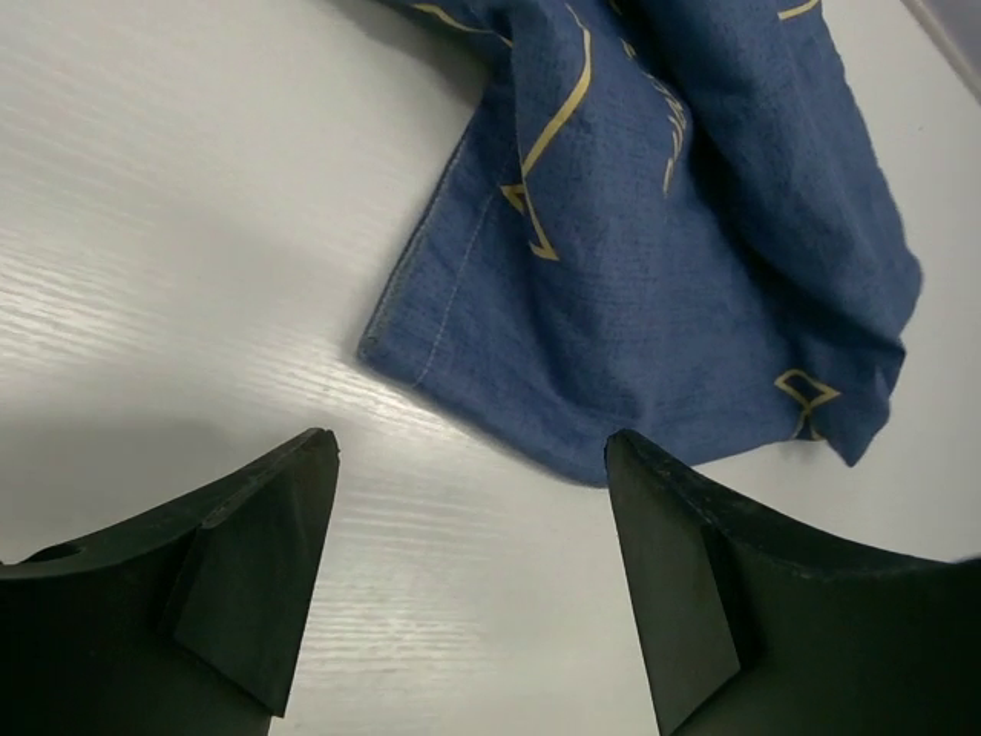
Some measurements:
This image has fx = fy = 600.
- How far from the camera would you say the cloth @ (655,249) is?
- Approximately 22.6 cm
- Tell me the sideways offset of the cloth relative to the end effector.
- 6.7 cm right
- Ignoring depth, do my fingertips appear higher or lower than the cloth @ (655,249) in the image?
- Lower
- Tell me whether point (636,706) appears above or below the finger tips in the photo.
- Below
